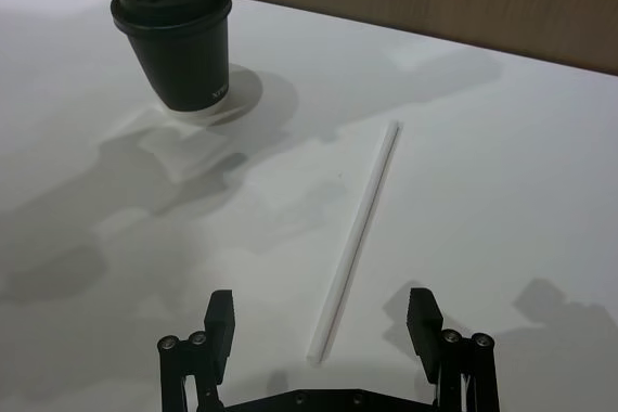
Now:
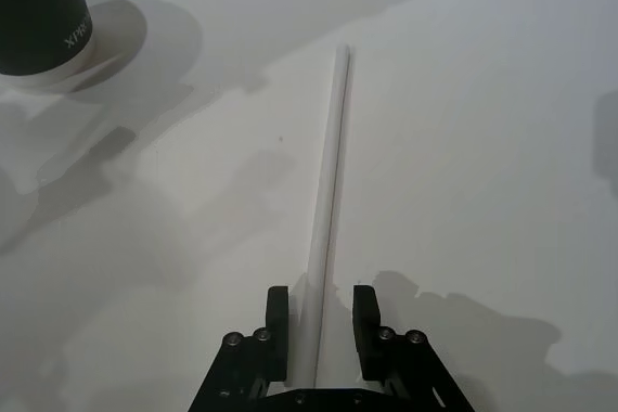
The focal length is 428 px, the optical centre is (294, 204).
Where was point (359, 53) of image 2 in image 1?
[404, 127]
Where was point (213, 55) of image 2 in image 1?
[304, 115]
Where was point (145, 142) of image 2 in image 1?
[252, 164]
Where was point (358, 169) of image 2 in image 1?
[388, 202]
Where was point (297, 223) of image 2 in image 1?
[341, 229]
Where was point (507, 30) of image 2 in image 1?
[517, 125]
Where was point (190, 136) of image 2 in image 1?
[281, 164]
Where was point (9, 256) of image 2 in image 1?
[160, 217]
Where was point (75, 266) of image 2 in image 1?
[198, 230]
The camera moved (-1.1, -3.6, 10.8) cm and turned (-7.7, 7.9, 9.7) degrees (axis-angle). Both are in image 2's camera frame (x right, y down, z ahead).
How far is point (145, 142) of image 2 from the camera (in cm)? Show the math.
Match in image 1: (252, 164)
Lens distortion: small
With the camera's turn undone = (252, 164) rotated by (7.7, -7.9, -9.7) degrees = (178, 117)
Parallax in x = 178 − 145 = 33 px
Pixels from centre = 178 − 294 = -116 px
Depth = (focal length × move right − pixels from centre × move ahead) ÷ parallax = (428 × (-1.1) − (-116) × 10.8) ÷ 33 = (-470.8 − (-1252.8)) ÷ 33 = 782 ÷ 33 = 23.7 cm
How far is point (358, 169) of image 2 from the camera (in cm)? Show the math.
Match in image 1: (388, 202)
Lens distortion: small
With the camera's turn undone = (388, 202) rotated by (7.7, -7.9, -9.7) degrees = (322, 134)
Parallax in x = 322 − 358 = -36 px
Pixels from centre = 322 − 294 = 28 px
Depth = (focal length × move right − pixels from centre × move ahead) ÷ parallax = (428 × (-1.1) − 28 × 10.8) ÷ (-36) = (-470.8 − 302.4) ÷ (-36) = -773.2 ÷ (-36) = 21.5 cm
